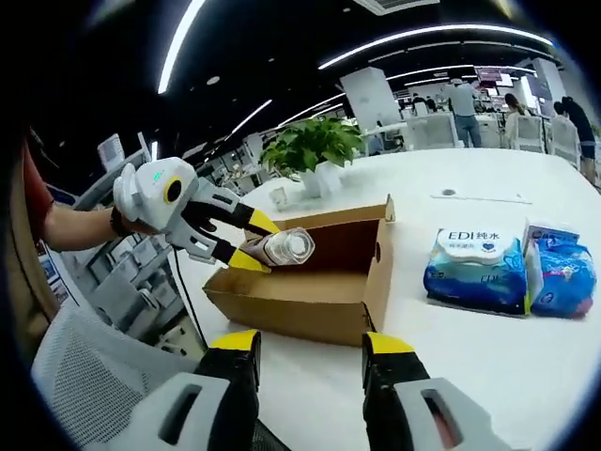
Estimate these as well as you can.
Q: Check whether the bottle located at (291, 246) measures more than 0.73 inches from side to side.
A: yes
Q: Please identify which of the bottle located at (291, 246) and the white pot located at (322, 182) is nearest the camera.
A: the bottle
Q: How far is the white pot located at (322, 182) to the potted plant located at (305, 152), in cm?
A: 15.5 centimetres
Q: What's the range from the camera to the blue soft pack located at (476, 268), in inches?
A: 6.6 inches
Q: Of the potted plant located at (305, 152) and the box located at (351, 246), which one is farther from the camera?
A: the potted plant
